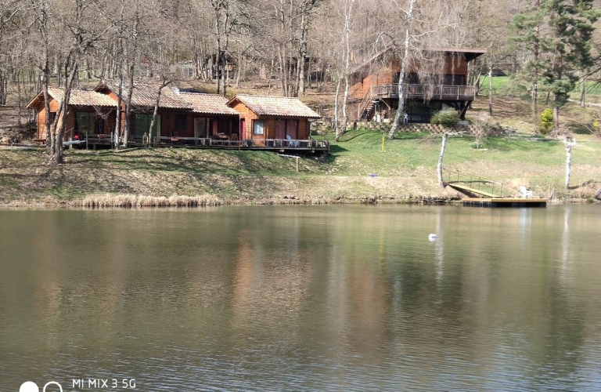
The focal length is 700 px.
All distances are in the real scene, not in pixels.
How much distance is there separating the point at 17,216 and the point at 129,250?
11.4 m

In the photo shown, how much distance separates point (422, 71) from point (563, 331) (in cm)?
4858

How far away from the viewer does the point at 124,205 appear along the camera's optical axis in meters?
43.9

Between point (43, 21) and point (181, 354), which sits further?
point (43, 21)

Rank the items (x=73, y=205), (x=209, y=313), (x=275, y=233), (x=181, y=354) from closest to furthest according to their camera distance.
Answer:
(x=181, y=354) < (x=209, y=313) < (x=275, y=233) < (x=73, y=205)

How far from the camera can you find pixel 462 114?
231 feet

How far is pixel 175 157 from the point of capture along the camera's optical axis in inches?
2057

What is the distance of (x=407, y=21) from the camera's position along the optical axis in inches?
2495

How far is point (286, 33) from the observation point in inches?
2913

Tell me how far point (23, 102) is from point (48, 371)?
6063 cm

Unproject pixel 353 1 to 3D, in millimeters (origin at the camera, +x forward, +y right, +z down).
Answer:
(63625, 4800, -17598)

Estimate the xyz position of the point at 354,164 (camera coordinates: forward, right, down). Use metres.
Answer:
(56.84, 4.42, -2.57)

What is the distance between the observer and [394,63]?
6869cm

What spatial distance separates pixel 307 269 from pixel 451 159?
116 ft

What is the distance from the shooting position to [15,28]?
196 ft

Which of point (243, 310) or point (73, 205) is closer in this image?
point (243, 310)

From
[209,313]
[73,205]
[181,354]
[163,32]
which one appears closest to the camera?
[181,354]

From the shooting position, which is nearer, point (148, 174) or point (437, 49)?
point (148, 174)

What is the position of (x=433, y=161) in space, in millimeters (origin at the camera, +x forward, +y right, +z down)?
(57906, 10969, -2815)

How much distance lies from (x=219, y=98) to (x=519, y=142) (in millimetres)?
27923

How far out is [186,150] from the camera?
5403 centimetres

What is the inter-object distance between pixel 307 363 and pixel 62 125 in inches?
1419

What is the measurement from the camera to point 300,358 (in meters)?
16.2
